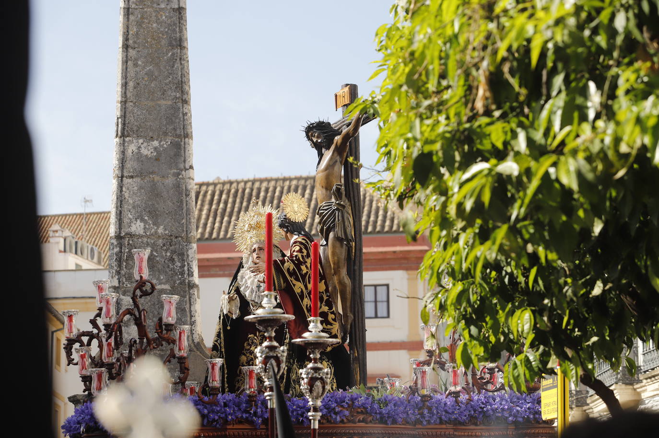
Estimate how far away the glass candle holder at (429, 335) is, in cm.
956.6
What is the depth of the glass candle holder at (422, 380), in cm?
1382.4
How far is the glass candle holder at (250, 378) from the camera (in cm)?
1318.0
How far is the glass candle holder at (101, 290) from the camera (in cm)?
1457.0
